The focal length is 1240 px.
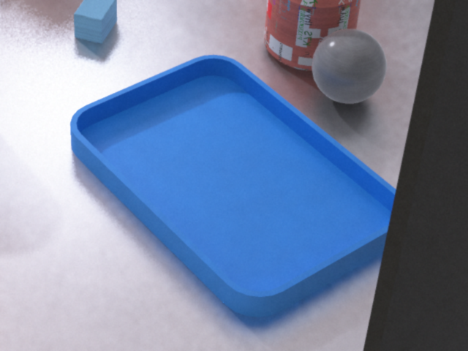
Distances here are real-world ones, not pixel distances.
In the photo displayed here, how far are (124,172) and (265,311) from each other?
188 millimetres

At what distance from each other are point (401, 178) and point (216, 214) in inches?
20.11

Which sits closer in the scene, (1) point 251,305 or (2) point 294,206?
(1) point 251,305

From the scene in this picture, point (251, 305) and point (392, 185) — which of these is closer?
point (251, 305)

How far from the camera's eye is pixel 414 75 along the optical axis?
1157 millimetres

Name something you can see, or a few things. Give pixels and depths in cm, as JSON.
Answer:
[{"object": "ball", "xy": [349, 66], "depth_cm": 107.4}]

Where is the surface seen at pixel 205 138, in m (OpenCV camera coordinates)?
(-0.025, -0.032, 1.069)

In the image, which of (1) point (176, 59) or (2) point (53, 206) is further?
(1) point (176, 59)

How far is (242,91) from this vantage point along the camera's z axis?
1119mm

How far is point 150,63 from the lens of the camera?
1.146m

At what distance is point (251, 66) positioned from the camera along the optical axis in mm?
1152

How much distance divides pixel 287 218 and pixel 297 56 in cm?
19.8

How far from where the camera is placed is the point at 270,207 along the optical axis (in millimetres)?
1011

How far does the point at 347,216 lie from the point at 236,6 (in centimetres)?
30.6

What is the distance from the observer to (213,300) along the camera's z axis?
0.937m

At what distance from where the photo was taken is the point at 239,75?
1117mm

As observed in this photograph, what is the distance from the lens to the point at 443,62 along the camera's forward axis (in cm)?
45.4

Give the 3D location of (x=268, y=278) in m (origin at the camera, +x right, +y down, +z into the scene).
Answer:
(0.027, 0.079, 0.953)
